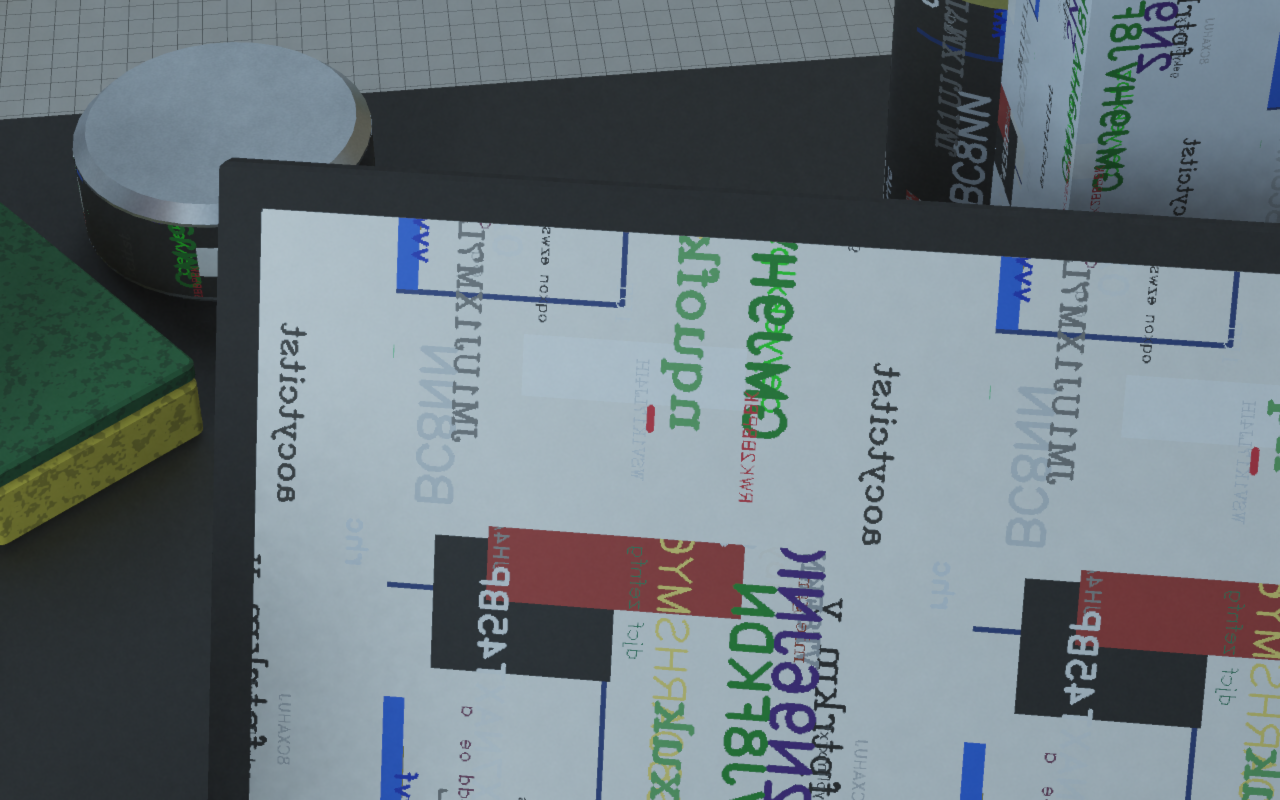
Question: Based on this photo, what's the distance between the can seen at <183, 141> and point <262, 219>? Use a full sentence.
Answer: The can seen at <183, 141> and point <262, 219> are 24.4 centimeters apart.

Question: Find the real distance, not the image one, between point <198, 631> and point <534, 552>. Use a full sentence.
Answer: The real-world distance between point <198, 631> and point <534, 552> is approximately 16.3 centimeters.

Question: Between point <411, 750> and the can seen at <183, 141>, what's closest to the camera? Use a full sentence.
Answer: Measured from the camera, the closer of point <411, 750> and the can seen at <183, 141> is point <411, 750>.

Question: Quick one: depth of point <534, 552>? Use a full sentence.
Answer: From the viewpoint of this photo, point <534, 552> is 59.7 centimeters away.

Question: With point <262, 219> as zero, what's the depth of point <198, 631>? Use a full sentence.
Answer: The difference in camera distance, point <198, 631> minus point <262, 219>, is 14.3 centimeters.

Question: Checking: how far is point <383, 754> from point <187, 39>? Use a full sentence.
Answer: The distance from point <383, 754> to point <187, 39> is 156.5 centimeters.

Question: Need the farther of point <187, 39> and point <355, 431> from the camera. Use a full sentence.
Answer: Comparing how far point <187, 39> and point <355, 431> are from the camera, the farther is point <187, 39>.

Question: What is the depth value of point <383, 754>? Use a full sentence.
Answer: In camera coordinates, point <383, 754> has a depth of 60.9 centimeters.

